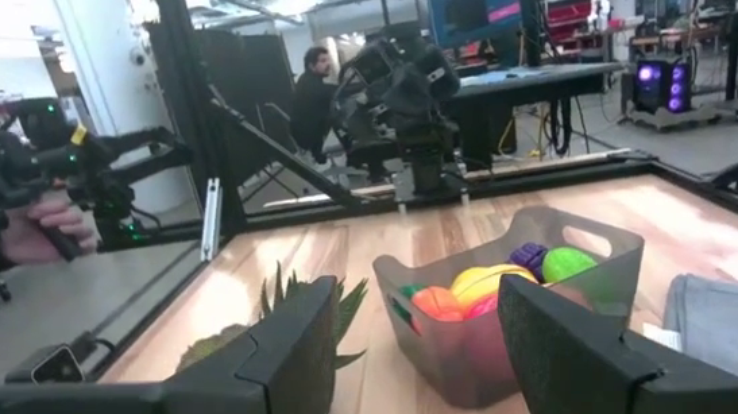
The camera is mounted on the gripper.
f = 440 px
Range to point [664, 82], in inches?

Approximately 158.0 inches

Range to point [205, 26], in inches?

Approximately 178.3 inches

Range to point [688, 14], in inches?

Approximately 165.5 inches

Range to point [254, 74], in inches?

Approximately 174.3 inches

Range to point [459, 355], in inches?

Approximately 11.2 inches

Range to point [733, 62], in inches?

Approximately 154.2 inches

